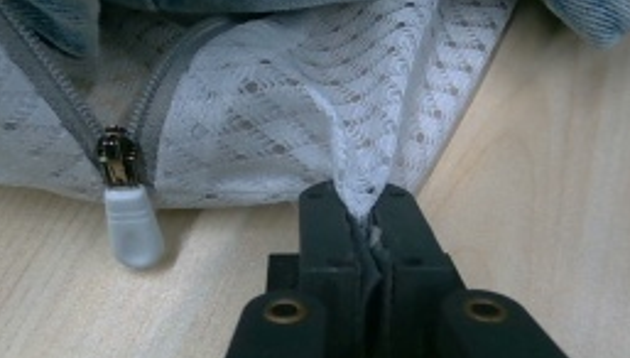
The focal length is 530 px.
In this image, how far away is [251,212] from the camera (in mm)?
102

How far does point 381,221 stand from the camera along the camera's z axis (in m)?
0.084

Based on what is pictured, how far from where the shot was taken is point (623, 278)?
115 millimetres

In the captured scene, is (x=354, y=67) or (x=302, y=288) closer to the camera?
(x=302, y=288)

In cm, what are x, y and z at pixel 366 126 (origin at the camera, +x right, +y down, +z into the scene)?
(0.9, -0.9, 9.4)

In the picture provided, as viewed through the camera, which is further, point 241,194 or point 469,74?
point 469,74

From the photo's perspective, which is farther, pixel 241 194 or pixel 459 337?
pixel 241 194

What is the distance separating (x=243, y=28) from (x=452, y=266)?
0.212 ft

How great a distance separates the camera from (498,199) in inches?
4.66

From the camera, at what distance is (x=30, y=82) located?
8.2cm

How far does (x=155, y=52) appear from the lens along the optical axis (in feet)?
0.366

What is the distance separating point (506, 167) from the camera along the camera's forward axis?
0.121 meters

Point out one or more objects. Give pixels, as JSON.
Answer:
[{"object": "mesh bag", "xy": [305, 101]}]

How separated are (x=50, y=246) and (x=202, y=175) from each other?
4.5 cm

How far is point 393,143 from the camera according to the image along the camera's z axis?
3.68 inches

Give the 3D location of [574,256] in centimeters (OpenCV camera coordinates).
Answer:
(5.7, 1.7, 11.6)

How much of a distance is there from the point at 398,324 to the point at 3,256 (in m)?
0.087

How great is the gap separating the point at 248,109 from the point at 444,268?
0.138 ft
